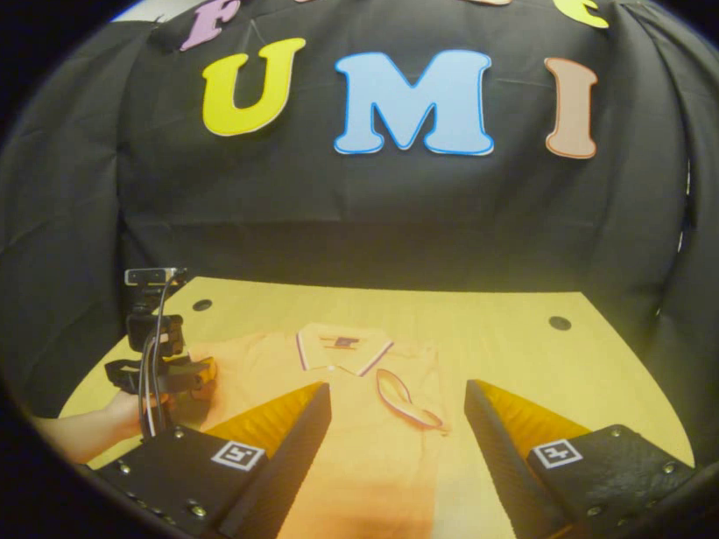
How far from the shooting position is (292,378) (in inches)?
16.71

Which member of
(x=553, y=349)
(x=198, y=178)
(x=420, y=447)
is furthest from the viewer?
(x=198, y=178)

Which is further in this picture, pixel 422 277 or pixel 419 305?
pixel 422 277

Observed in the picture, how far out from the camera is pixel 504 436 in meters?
0.08

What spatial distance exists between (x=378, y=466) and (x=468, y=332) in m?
0.34

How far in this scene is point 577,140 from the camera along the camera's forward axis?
0.42 metres

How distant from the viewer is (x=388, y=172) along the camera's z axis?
0.58 metres

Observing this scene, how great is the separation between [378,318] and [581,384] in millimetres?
428

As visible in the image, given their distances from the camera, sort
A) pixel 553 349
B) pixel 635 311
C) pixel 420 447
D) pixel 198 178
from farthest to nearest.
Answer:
pixel 198 178 > pixel 635 311 > pixel 553 349 > pixel 420 447

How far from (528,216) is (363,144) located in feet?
1.38

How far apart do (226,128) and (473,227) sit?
2.276ft

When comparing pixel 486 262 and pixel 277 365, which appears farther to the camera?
pixel 486 262

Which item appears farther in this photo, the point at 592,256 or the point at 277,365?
the point at 592,256

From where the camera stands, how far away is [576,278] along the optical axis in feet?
1.88

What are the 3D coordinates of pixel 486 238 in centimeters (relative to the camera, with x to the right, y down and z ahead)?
(29.1, -8.2, 59.4)

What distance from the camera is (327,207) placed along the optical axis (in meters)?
0.65

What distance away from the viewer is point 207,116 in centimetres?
57.8

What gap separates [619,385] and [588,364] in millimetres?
87

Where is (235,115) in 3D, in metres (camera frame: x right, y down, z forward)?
(-0.340, -0.445, 0.567)

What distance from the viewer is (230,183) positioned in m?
0.67

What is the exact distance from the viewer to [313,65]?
0.50m

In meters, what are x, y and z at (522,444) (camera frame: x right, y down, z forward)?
(0.056, 0.074, 0.069)

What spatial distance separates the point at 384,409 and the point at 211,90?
0.94 metres
